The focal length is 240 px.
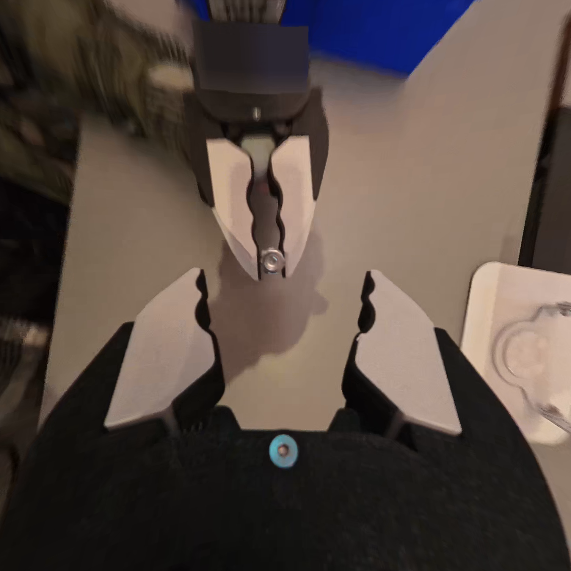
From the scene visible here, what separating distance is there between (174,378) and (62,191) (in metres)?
0.353

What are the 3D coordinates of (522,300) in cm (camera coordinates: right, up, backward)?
(31.8, -2.1, -32.2)

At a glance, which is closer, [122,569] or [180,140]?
[122,569]

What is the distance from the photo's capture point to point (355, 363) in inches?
2.86

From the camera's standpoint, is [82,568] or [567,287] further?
[567,287]

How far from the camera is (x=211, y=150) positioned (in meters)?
0.153

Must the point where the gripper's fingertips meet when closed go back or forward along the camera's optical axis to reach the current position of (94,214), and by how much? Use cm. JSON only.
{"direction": "forward", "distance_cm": 14.9}

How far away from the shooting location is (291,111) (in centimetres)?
15.2

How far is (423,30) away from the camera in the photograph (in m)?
0.244

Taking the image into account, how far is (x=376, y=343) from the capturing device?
8.0 centimetres

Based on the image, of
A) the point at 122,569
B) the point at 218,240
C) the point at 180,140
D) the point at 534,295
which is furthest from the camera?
the point at 534,295

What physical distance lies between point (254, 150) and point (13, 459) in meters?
0.541

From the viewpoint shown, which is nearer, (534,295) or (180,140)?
(180,140)

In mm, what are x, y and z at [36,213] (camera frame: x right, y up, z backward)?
(-298, 87, -286)

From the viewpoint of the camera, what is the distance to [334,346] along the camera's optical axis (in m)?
0.313

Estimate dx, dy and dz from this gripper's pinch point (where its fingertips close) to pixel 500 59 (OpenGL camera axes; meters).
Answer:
(0.282, 0.287, -0.170)

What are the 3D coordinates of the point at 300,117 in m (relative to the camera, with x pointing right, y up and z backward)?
(0.010, 0.110, -0.157)

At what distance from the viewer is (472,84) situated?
31.3 centimetres

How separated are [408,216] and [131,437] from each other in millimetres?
350

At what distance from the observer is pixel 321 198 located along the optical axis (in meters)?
0.308

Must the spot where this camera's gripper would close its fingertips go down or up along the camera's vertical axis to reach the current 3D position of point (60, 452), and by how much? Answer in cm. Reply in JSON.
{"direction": "down", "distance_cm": 4.5}

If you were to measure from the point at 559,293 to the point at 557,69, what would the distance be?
299mm

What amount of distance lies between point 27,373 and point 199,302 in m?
0.335

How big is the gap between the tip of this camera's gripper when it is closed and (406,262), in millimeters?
237

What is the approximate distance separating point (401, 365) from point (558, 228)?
0.434 m

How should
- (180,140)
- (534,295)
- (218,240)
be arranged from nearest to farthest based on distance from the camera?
(180,140) < (218,240) < (534,295)

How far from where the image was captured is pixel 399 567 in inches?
1.43
